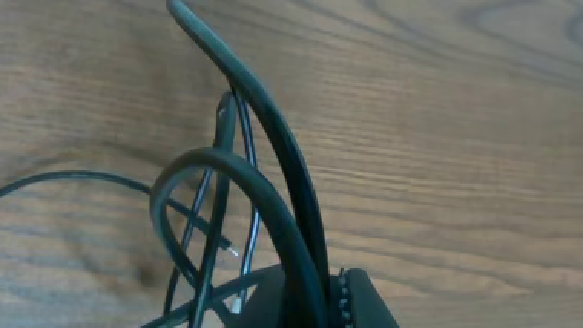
Along the camera's viewing axis, the point at (405, 318) is 14.9 inches out.
Measured in 3D, the distance from the point at (303, 150) to the point at (510, 219) is 7.8 inches.
For the point at (510, 219) versus the point at (17, 69), the deeper object is the point at (510, 219).
The 3D distance between the point at (405, 318) and the point at (419, 212) comes to 3.2 inches.
The point at (303, 150) is at a depth of 14.6 inches.
The 3D distance between the point at (333, 261) and the point at (17, 69) comes to 9.6 inches.
The point at (333, 261) appears at a camera distance of 14.3 inches.
